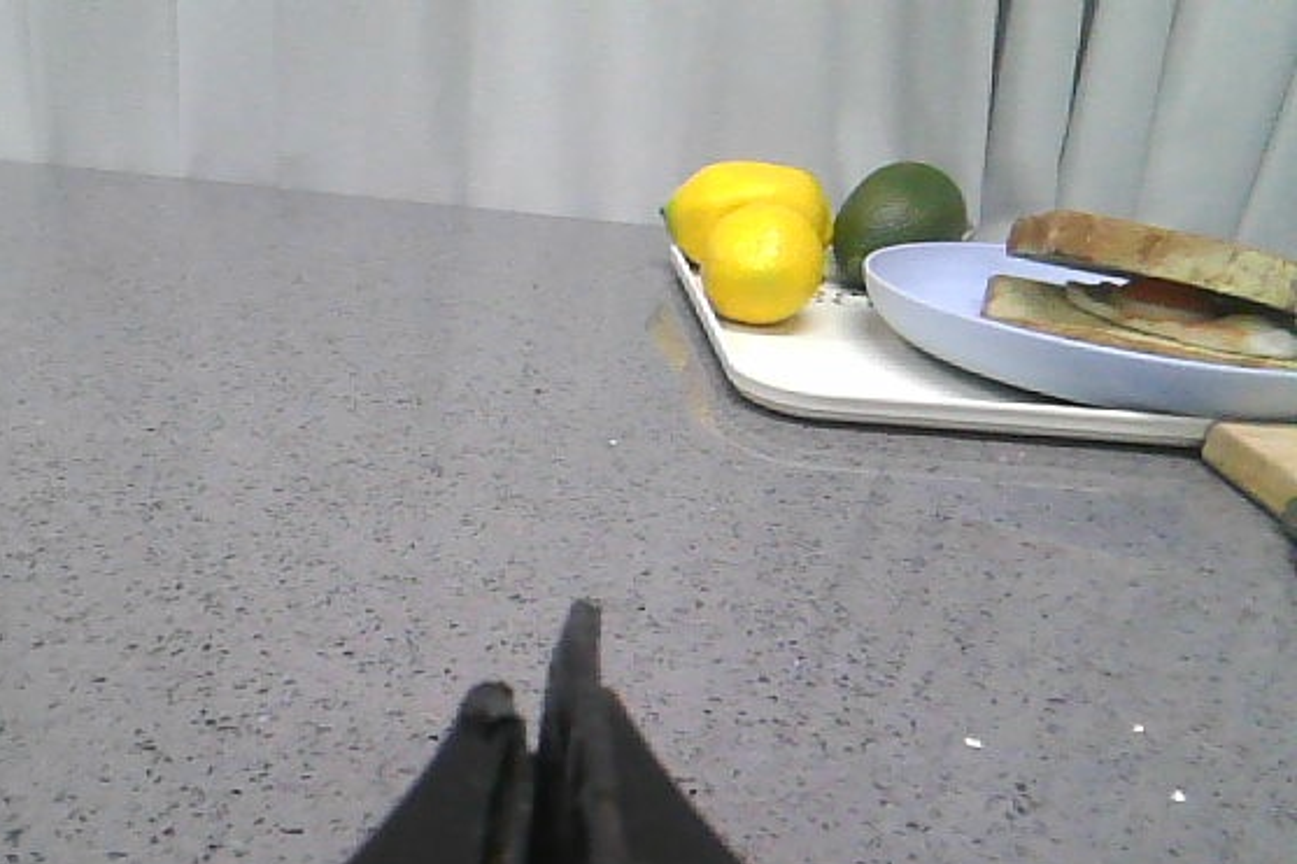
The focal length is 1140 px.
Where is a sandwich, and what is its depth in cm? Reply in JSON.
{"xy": [1191, 296], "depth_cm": 49.3}
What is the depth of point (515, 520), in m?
0.344
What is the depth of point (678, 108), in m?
0.740
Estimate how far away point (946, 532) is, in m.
0.364
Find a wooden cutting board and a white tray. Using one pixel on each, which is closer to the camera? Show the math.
Wooden cutting board: at (1253, 455), depth ≈ 41.3 cm
White tray: at (834, 366), depth ≈ 50.4 cm
Comparison: 41.3 < 50.4
Closer to the camera: wooden cutting board
